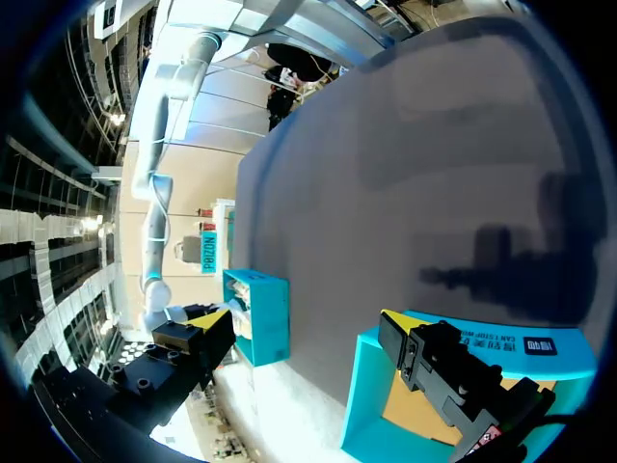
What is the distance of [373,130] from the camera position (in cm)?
40.4

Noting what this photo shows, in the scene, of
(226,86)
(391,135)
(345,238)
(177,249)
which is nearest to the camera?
(391,135)

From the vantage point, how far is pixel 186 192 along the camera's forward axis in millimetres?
2012

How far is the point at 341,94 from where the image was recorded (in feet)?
1.584

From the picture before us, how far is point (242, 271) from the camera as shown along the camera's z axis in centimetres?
83.4

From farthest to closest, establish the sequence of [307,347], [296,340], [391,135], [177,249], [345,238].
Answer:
[177,249] → [296,340] → [307,347] → [345,238] → [391,135]

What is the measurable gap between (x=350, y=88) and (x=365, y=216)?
376mm

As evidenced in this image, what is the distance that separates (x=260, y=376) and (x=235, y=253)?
294.1 centimetres

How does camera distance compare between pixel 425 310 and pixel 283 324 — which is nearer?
pixel 425 310

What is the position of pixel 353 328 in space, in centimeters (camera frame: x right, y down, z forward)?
(10.8, 21.5, 43.3)

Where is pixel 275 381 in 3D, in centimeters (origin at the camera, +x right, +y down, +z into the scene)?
(-47.2, 216.3, 245.7)

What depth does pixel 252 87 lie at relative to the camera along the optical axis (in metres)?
2.247

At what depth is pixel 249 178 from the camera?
1.025 m

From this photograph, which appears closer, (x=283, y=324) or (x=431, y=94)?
(x=431, y=94)

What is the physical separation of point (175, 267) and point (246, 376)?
298.4 cm

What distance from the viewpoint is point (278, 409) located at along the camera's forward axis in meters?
2.403

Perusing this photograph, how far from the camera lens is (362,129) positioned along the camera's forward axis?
429mm

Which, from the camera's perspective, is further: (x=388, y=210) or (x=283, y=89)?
(x=283, y=89)

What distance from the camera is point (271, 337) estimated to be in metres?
0.610

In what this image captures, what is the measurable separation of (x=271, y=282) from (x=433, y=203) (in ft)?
1.671

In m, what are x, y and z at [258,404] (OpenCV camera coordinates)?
(-0.996, 3.490, 3.072)

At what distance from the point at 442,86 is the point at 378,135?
0.636ft

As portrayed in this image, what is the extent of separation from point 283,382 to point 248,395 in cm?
236.4
